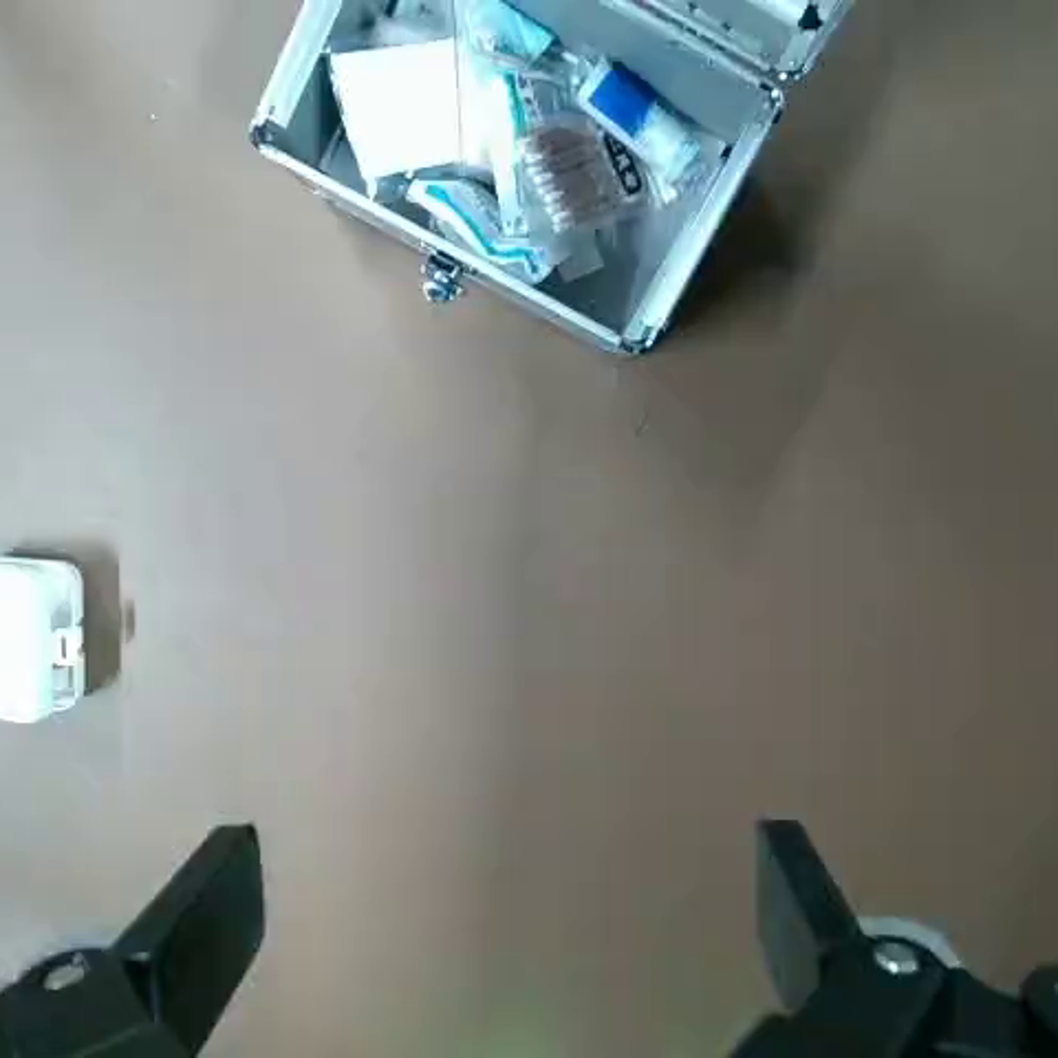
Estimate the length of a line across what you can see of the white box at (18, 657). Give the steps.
Physical size ≈ 11.5 cm
Edge pixels: (18, 556), (18, 721)
Size in pixels = 721 - 556 = 165 px
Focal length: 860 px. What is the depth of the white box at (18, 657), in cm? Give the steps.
Distance = focal length × physical size / size in pixels = 860 × 11.5 / 165 = 59.9 cm
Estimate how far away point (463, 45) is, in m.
0.500
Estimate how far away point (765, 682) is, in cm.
62.8
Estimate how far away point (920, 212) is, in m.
0.574
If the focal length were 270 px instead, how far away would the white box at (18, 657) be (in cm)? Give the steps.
Distance = focal length × physical size / size in pixels = 270 × 11.5 / 165 = 18.8 cm
